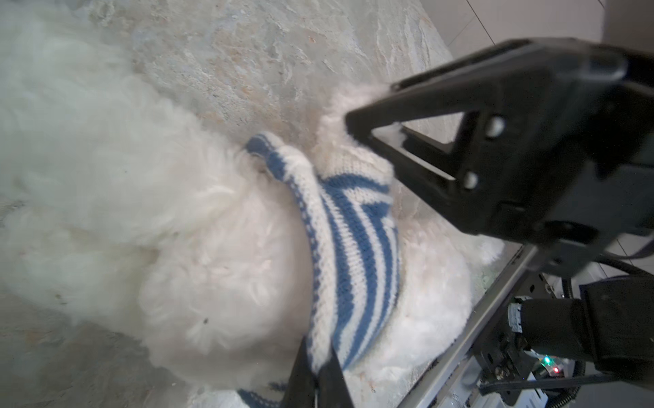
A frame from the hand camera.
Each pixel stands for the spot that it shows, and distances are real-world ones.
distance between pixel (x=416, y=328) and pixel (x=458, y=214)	6 centimetres.
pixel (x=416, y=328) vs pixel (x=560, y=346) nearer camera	Pixel (x=416, y=328).
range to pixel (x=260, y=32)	29 centimetres.
